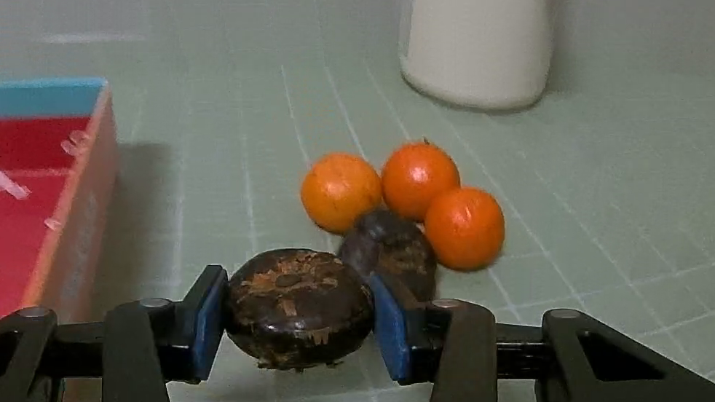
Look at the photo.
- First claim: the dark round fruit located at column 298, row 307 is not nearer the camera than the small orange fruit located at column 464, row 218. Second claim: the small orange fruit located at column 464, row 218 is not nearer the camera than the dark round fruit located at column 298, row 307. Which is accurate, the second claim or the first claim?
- The second claim
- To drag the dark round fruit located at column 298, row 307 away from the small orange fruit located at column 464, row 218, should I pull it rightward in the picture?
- No
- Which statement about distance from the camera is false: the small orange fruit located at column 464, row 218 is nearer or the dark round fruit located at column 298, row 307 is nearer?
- The small orange fruit is nearer
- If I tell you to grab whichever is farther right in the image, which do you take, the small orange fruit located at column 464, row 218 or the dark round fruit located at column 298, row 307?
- The small orange fruit
